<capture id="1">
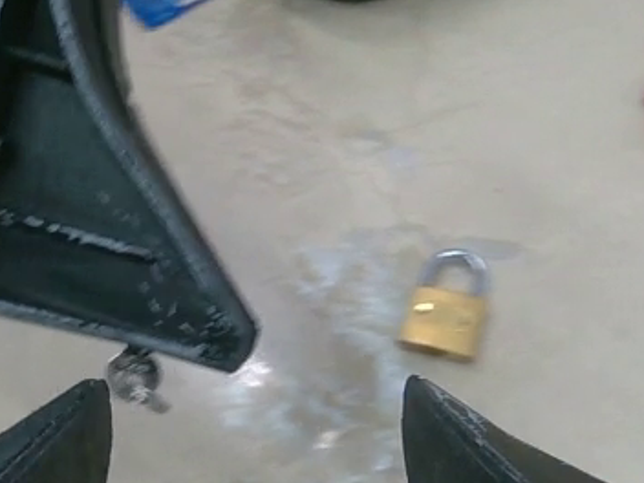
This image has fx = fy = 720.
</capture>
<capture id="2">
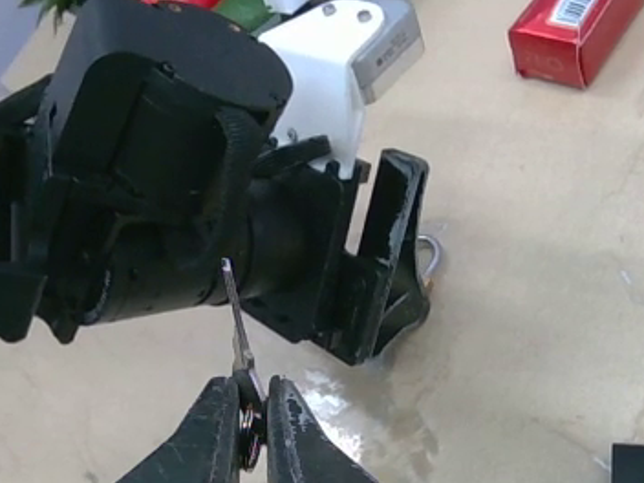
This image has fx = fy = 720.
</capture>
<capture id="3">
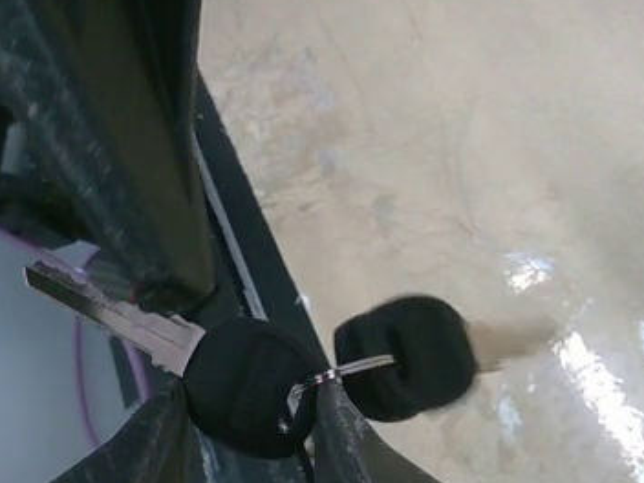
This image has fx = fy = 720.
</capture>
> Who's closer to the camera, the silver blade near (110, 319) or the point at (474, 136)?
The silver blade near (110, 319).
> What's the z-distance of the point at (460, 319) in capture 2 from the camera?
About 40.4cm.
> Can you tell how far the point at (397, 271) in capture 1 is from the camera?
About 38.0cm.
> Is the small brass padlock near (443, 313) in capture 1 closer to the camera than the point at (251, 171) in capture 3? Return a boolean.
True
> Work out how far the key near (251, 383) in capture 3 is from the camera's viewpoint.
About 14.0cm.
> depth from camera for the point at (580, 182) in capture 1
About 39.6cm.
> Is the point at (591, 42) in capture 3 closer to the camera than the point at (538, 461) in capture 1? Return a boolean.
False
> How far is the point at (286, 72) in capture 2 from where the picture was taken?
About 23.9cm.
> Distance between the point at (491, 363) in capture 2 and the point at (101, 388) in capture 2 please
About 26.3cm.
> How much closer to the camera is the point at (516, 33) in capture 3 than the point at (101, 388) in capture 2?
11.1cm.
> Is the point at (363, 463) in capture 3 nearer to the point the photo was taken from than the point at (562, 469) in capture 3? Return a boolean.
True
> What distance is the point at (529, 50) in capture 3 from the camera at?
About 36.1cm.
